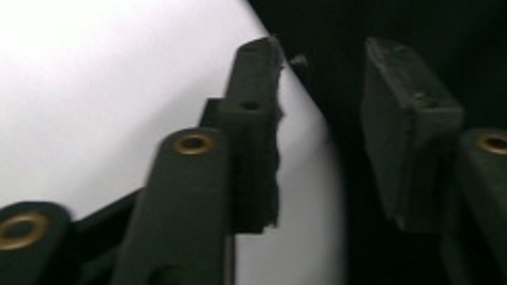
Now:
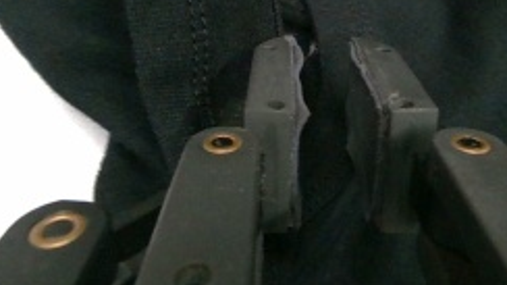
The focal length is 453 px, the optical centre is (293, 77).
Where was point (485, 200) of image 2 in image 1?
on the gripper
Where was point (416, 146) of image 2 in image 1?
on the gripper
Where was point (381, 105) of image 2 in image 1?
on the gripper
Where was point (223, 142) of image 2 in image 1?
on the gripper
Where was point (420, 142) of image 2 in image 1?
on the gripper
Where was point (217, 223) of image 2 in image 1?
on the gripper
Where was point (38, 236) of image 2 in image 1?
on the gripper
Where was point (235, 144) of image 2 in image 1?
on the gripper
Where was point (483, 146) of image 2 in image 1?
on the gripper
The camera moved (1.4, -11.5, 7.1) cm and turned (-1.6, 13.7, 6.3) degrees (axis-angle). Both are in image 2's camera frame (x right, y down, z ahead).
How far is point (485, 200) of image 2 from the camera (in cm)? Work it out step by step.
Same point in image 1: it moves with the camera, so can't triangulate
Depth ≈ 5.8 cm
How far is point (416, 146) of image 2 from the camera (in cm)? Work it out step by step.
Same point in image 1: it moves with the camera, so can't triangulate
Depth ≈ 7.9 cm
